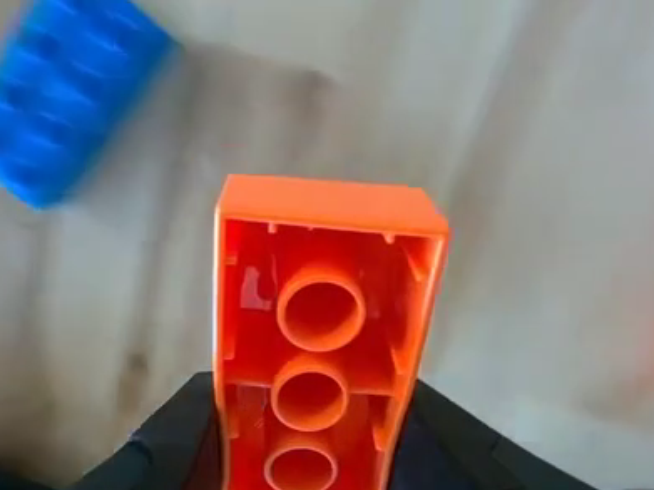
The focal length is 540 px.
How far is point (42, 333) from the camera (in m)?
0.198
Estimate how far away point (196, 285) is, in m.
0.185
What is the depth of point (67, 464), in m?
0.211
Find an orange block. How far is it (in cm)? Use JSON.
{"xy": [332, 245], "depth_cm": 8.2}
